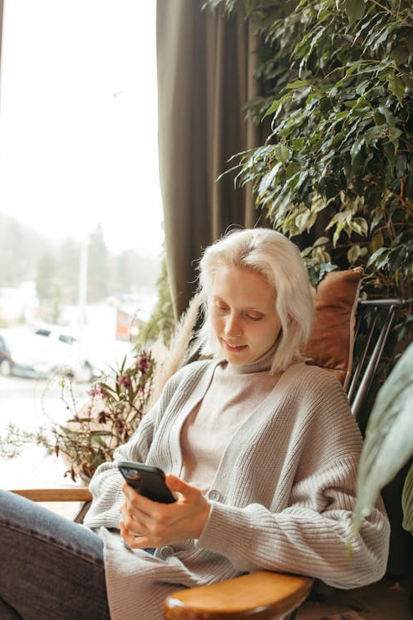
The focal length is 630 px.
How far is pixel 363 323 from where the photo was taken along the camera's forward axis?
226cm

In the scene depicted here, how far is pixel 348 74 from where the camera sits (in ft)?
4.99

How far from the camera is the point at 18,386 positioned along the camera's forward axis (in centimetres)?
295

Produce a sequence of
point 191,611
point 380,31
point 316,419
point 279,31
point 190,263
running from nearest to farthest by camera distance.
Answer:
point 191,611, point 316,419, point 380,31, point 279,31, point 190,263

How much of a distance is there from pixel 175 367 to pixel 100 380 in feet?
0.85

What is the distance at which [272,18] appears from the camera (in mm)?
2372

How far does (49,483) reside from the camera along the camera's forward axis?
5.19 feet

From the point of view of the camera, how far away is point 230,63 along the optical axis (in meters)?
2.62

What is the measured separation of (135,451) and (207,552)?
0.35 m

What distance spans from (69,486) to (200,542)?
22.0 inches

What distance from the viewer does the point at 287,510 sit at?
3.94ft

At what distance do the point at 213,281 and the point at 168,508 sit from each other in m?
0.59

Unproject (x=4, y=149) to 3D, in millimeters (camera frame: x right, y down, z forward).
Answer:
(-910, -721, 2822)

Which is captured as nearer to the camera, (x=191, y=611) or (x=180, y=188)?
(x=191, y=611)

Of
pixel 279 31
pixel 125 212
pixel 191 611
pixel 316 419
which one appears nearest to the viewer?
pixel 191 611

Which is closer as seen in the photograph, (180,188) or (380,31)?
(380,31)

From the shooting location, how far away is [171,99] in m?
2.51

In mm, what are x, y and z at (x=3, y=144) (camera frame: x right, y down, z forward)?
(-912, -746, 2816)

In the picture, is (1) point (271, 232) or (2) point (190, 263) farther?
(2) point (190, 263)

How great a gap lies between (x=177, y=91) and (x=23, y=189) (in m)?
0.87

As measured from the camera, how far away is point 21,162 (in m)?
2.86

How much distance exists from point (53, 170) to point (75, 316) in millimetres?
694

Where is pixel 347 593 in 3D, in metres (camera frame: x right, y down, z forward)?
(0.51, 1.02, 2.26)
